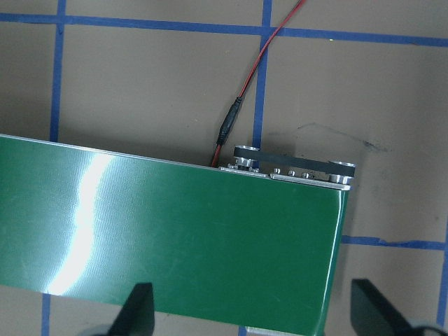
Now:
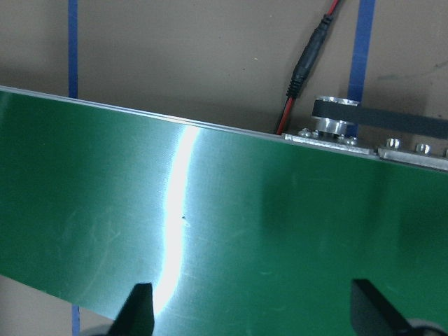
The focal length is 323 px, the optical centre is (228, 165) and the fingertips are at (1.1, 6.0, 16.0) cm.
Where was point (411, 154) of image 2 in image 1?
[285, 176]
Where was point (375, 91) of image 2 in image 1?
[267, 141]
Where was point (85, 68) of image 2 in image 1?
[64, 121]
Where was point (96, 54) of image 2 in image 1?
[75, 112]
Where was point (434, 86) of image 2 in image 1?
[298, 139]
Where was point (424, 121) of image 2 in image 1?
[294, 159]
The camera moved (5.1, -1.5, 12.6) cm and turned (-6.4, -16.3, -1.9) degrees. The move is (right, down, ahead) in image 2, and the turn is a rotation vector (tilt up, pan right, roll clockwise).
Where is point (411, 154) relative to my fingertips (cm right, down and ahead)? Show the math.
Same point in image 1: (285, 176)
Lens distortion: small
Corrected for the turn = (285, 176) rotated by (6.4, 16.3, 1.9) degrees = (388, 143)
Parallax in x = 388 − 411 = -23 px
Pixels from centre = 388 − 228 = 160 px
Depth = (focal length × move right − pixels from centre × move ahead) ÷ parallax = (323 × 5.1 − 160 × 12.6) ÷ (-23) = (1647.3 − 2016) ÷ (-23) = -368.7 ÷ (-23) = 16.0 cm
Right of the camera = (x − centre x) × depth ÷ focal length = (411 − 228) × 16.0 ÷ 323 = 9.1 cm
Down from the camera = (y − centre y) × depth ÷ focal length = (154 − 165) × 16.0 ÷ 323 = -0.5 cm
Offset = (right, down, depth) − fingertips = (9.1, -0.5, 16.0) − (1.1, 6.0, 16.0) = (8.0, -6.5, 0.0) cm
Between the fingers? no
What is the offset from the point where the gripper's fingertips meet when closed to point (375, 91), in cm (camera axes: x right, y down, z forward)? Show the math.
Same point in image 1: (267, 141)
Lens distortion: small
Corrected for the turn = (267, 141) rotated by (6.4, 16.3, 1.9) degrees = (369, 104)
Parallax in y = 104 − 91 = 13 px
Pixels from centre = 104 − 165 = -61 px
Depth = (focal length × move down − pixels from centre × move ahead) ÷ parallax = (323 × (-1.5) − (-61) × 12.6) ÷ 13 = (-484.5 − (-768.6)) ÷ 13 = 284.1 ÷ 13 = 21.9 cm
Right of the camera = (x − centre x) × depth ÷ focal length = (375 − 228) × 21.9 ÷ 323 = 10.0 cm
Down from the camera = (y − centre y) × depth ÷ focal length = (91 − 165) × 21.9 ÷ 323 = -5.0 cm
Offset = (right, down, depth) − fingertips = (10.0, -5.0, 21.9) − (1.1, 6.0, 16.0) = (8.9, -11.0, 5.9) cm
Between the fingers? no
